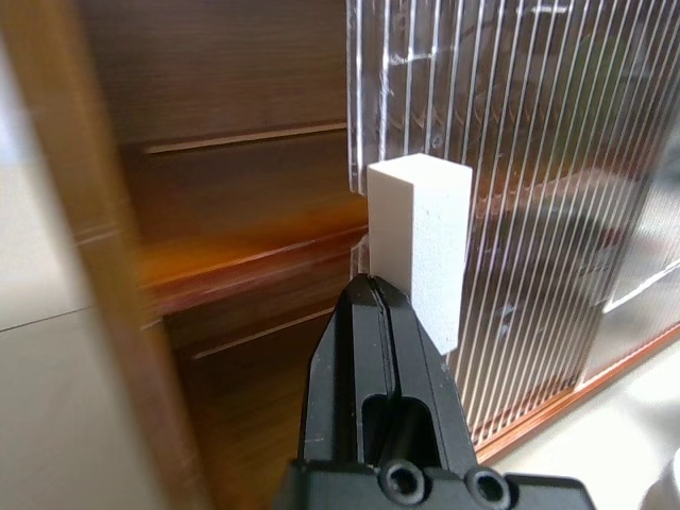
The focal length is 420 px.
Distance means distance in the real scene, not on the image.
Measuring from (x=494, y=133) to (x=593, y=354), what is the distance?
0.156 meters

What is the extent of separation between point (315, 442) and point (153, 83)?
9.8 cm

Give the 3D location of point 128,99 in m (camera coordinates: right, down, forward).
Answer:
(-0.055, -0.041, 0.106)

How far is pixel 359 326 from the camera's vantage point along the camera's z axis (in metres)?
0.080

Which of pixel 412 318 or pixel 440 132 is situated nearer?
pixel 412 318

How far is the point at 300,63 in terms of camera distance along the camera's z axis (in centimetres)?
12.0

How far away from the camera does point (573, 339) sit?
0.665 ft

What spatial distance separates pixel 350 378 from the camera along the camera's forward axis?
0.071 metres

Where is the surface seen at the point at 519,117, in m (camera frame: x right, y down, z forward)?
(0.055, -0.043, 0.128)

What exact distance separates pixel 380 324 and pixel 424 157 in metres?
0.045

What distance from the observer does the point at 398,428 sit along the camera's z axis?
2.77 inches

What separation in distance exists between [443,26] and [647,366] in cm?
26.8

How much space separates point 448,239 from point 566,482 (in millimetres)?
52

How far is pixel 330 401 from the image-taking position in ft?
0.224

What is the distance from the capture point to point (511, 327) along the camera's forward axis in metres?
0.175

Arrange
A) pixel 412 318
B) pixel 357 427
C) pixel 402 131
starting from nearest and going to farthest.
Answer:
pixel 357 427, pixel 412 318, pixel 402 131

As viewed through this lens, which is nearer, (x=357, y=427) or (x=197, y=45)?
(x=357, y=427)

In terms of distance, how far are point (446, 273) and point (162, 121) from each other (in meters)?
0.085

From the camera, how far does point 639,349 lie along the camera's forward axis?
247mm

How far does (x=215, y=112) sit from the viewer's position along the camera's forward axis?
11.8cm

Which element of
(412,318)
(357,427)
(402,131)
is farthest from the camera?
(402,131)

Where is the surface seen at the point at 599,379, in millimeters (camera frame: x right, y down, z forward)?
(149, 71, 236)

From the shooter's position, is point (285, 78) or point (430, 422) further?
point (285, 78)
